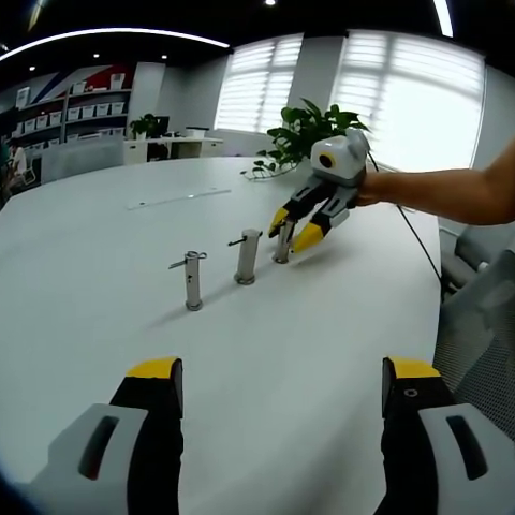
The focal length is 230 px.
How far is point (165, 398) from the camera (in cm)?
6.8
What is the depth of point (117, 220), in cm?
34.5
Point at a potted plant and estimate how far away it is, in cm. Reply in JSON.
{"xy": [307, 126], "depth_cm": 75.9}
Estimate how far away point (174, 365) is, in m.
0.092
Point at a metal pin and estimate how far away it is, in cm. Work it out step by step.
Pixel: (285, 236)
Endpoints: (279, 263), (288, 220)
Apparent span = sqrt((288 - 279)^2 + (263 - 220)^2) = 44 px
Physical span ≈ 6.3 cm
Distance = focal length * physical span / apparent span = 230 * 6.3 / 44 = 32.9 cm
